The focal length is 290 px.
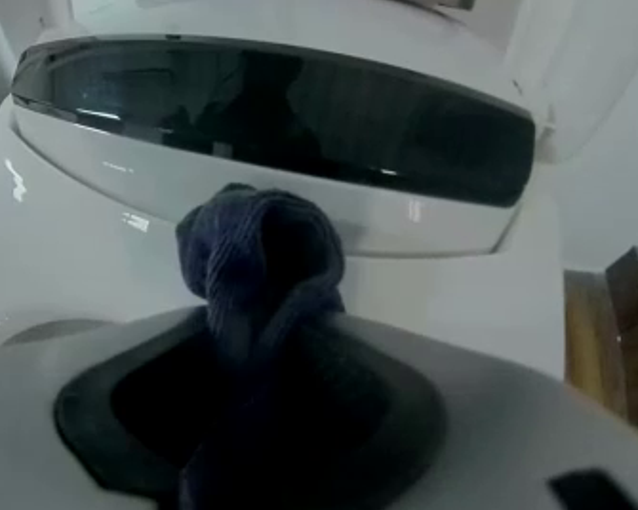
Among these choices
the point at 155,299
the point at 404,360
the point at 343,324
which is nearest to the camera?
the point at 404,360

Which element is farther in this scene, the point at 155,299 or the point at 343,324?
the point at 155,299

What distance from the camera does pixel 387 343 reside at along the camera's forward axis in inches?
3.55

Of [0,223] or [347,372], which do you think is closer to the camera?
[347,372]

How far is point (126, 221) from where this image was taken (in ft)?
0.41

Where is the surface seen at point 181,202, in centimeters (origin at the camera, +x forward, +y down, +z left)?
(12.2, -2.2, 6.3)

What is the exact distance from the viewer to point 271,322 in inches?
4.01

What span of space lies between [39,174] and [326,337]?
185mm

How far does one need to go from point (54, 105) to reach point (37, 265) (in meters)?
0.10

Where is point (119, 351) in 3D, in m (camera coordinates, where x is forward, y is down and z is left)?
(0.067, 0.029, 0.051)

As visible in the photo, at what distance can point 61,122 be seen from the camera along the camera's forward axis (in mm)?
107

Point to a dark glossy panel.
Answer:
(267, 117)

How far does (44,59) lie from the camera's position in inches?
3.68

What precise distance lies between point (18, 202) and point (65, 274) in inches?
2.40

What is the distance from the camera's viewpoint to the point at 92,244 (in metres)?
0.12

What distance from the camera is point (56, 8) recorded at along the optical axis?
10.5 centimetres

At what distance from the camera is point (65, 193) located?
0.12 meters

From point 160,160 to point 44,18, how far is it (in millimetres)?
199

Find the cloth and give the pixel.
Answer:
(259, 250)
